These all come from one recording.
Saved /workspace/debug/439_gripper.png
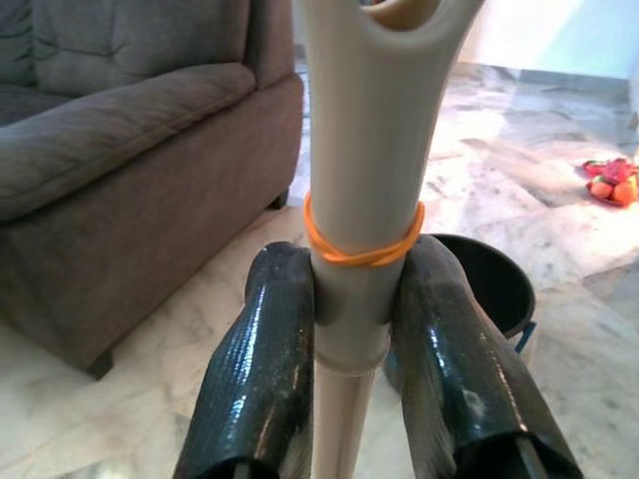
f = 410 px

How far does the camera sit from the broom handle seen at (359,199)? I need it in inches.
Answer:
About 2.7 inches
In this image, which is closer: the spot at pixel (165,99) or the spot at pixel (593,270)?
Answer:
The spot at pixel (165,99)
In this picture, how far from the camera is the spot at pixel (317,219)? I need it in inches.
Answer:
About 2.9 inches
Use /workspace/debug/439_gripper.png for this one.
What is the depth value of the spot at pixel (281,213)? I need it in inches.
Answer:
About 56.8 inches
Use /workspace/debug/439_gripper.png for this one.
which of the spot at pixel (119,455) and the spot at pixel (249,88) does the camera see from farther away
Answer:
The spot at pixel (249,88)
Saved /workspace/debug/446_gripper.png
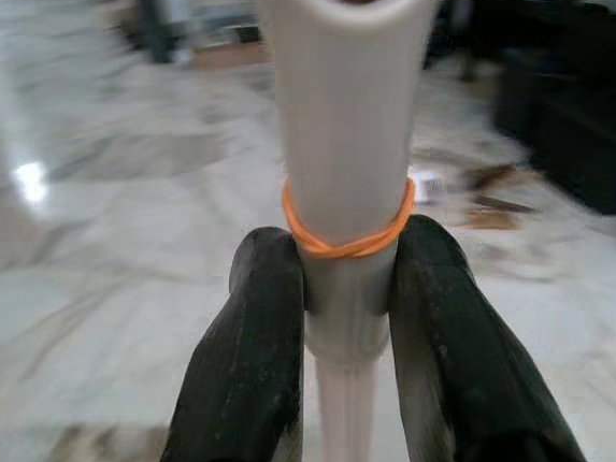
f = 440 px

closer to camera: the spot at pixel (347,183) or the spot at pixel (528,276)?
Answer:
The spot at pixel (347,183)
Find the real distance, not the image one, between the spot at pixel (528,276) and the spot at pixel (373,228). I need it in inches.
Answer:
About 45.8 inches
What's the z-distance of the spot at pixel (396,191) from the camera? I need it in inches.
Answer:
About 2.8 inches
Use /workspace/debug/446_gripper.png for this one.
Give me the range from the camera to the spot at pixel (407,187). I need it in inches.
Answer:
About 3.0 inches
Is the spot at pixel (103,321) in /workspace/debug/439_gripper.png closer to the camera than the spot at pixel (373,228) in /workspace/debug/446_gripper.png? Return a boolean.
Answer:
False
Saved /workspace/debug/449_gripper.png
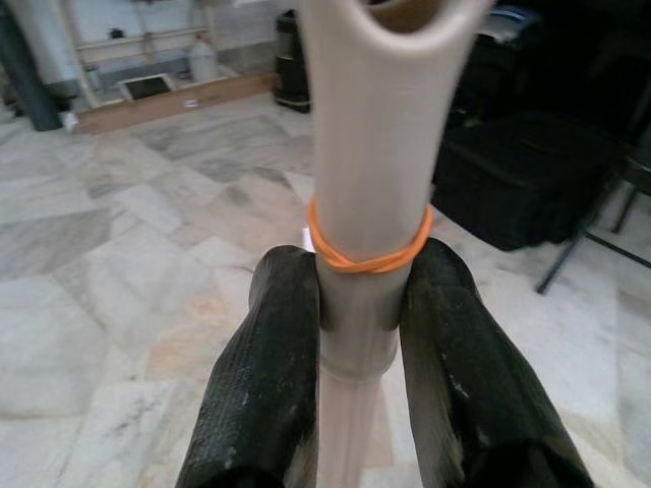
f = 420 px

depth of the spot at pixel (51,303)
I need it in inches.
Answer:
About 42.3 inches
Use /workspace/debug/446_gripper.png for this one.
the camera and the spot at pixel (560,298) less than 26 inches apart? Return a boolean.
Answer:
False
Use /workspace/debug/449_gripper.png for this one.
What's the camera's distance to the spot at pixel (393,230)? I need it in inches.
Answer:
About 2.8 inches
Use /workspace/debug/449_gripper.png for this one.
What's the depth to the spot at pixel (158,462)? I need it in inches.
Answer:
About 31.0 inches
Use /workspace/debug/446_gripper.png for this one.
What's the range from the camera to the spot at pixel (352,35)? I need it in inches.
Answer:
About 3.2 inches
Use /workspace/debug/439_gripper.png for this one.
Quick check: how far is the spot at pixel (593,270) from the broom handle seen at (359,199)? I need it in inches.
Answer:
About 54.1 inches
